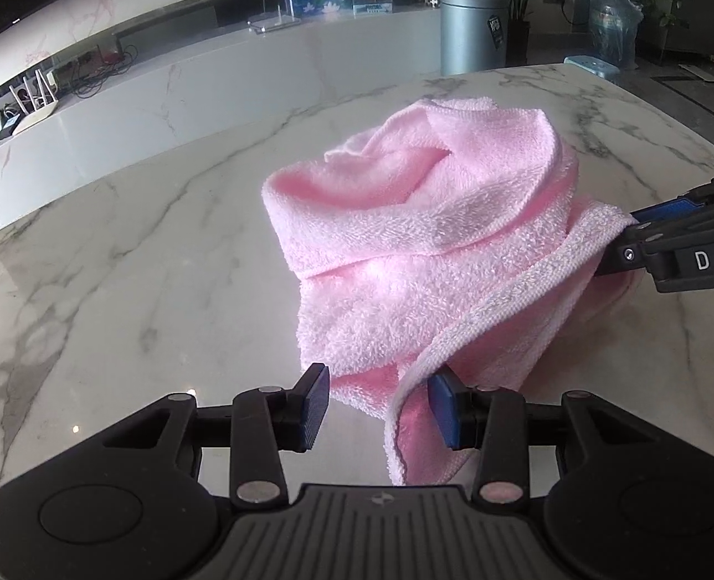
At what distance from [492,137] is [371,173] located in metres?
0.07

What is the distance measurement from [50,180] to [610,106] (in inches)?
64.98

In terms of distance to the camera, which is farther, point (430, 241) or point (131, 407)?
point (131, 407)

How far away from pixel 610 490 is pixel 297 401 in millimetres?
77

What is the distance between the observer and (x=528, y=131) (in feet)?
0.55

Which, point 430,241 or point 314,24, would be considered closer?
point 430,241

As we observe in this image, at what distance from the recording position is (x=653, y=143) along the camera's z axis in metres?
0.36

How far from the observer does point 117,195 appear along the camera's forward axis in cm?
37.8

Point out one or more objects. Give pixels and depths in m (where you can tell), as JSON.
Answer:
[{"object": "crumpled pink towel", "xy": [428, 243], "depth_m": 0.168}, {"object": "marble table", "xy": [112, 260], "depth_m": 0.306}, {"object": "water bottle", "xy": [614, 30]}]

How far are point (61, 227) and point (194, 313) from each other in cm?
24.1

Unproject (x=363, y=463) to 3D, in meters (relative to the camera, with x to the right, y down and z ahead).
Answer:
(0.002, 0.083, 0.184)

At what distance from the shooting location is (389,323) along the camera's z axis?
0.17 meters

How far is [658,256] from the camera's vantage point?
0.10 m

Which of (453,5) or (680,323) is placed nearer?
(680,323)

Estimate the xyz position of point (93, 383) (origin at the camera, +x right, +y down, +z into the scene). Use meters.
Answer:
(-0.173, 0.062, 0.226)

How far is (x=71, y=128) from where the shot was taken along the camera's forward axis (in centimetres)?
110.0

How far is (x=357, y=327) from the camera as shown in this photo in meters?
0.18

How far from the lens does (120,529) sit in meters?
0.05
